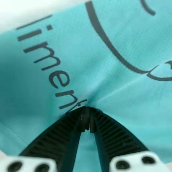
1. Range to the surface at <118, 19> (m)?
0.091
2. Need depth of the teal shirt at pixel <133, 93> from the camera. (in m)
0.118
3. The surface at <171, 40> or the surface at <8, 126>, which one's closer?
surface at <171, 40>
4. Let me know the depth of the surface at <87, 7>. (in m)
0.088
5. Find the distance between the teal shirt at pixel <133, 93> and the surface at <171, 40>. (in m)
0.043
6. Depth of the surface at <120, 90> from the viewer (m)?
0.118
